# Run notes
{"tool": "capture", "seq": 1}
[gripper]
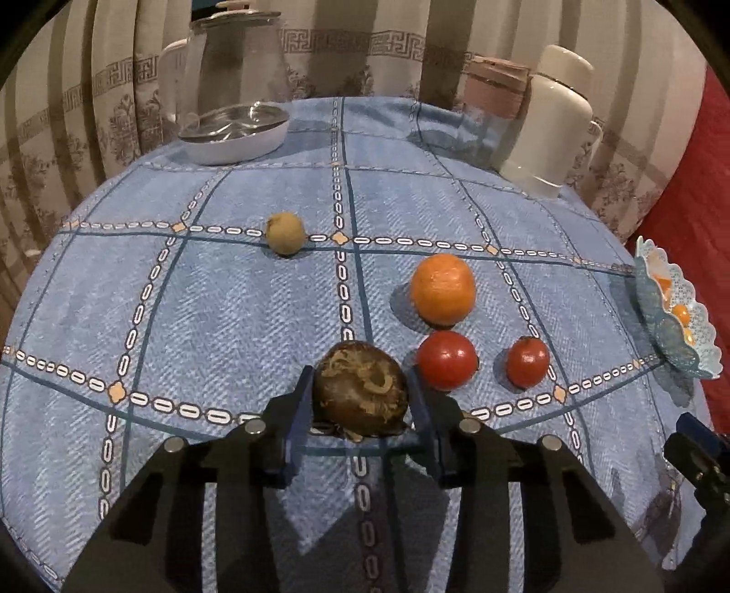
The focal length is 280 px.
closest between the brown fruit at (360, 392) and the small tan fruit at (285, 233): brown fruit
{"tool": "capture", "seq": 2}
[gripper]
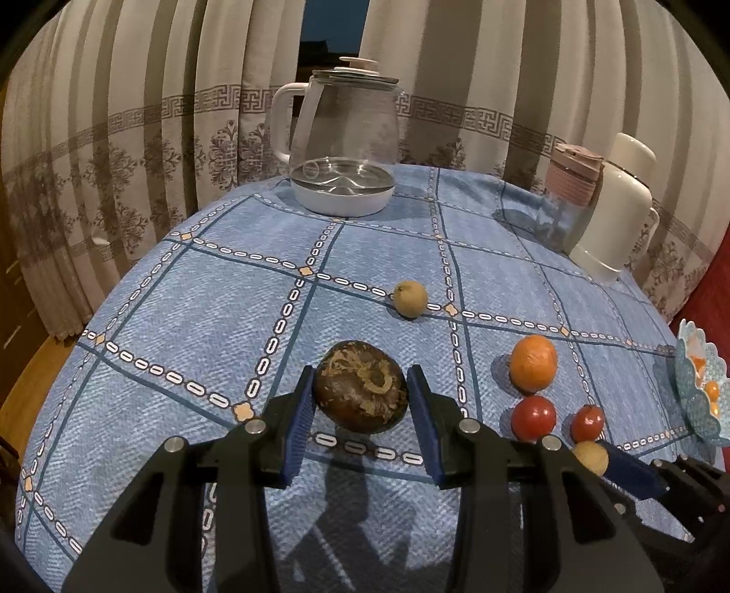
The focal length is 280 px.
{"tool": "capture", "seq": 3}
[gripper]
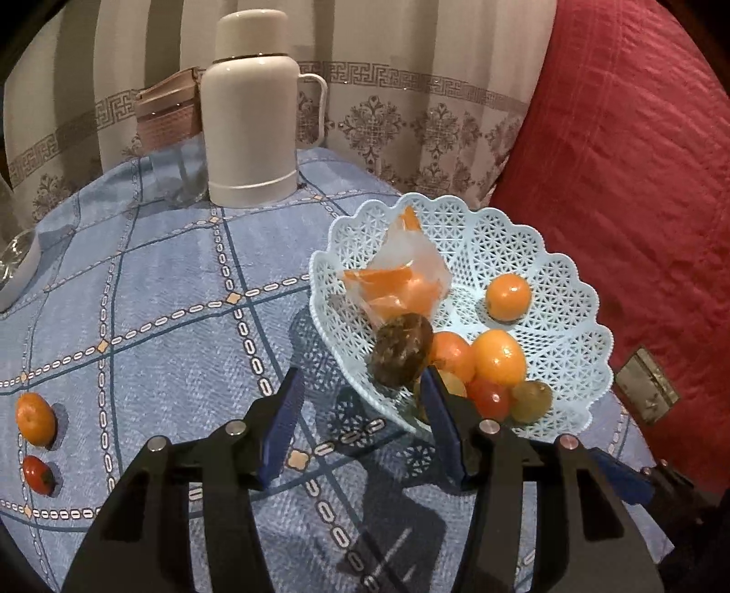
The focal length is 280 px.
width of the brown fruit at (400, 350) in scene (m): 0.028
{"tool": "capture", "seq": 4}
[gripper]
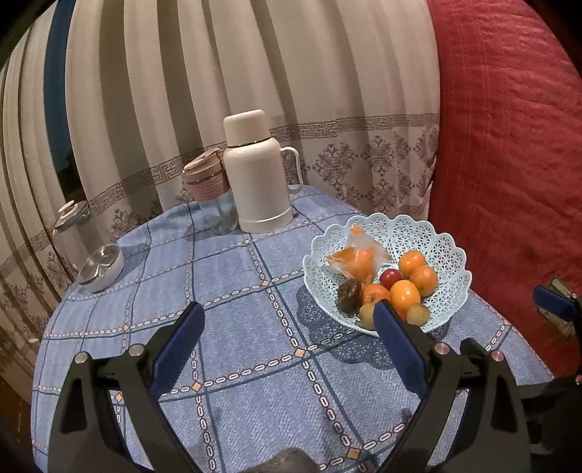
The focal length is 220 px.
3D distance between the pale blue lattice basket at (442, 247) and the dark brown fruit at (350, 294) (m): 0.163
